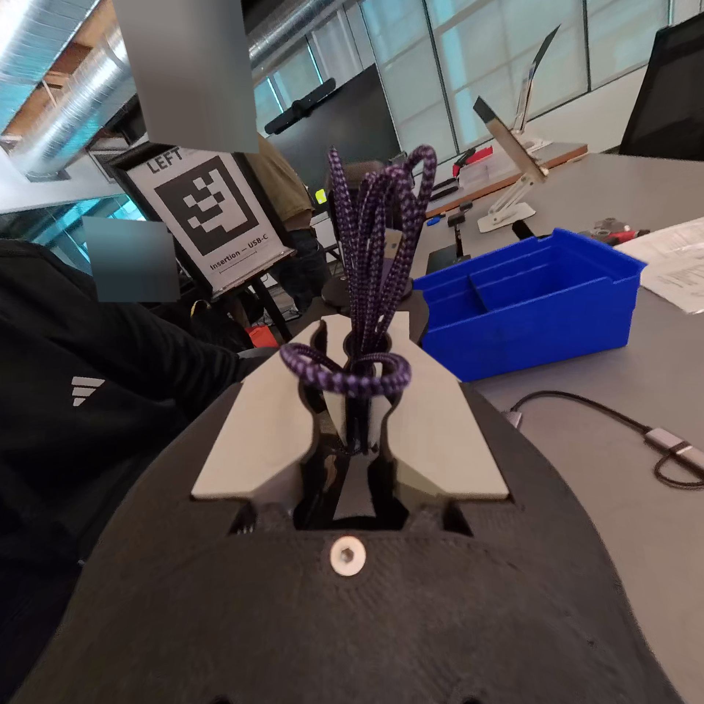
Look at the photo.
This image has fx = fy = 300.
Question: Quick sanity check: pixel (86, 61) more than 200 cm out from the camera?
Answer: Yes.

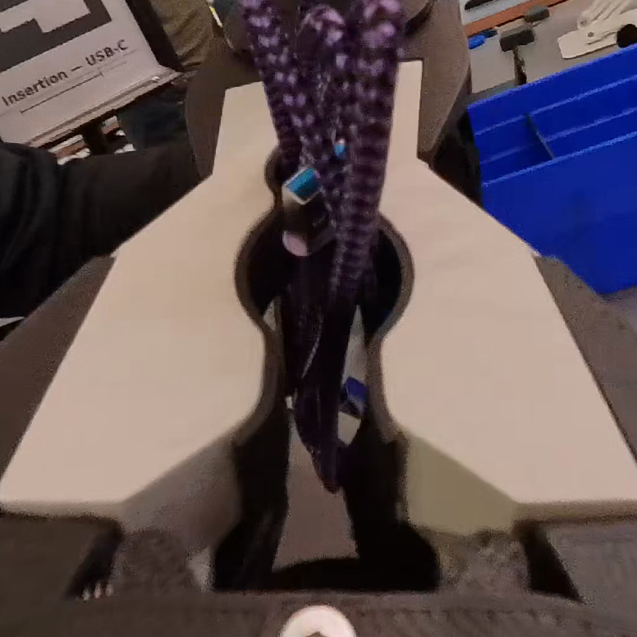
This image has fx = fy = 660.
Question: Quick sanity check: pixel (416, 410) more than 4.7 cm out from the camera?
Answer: Yes.

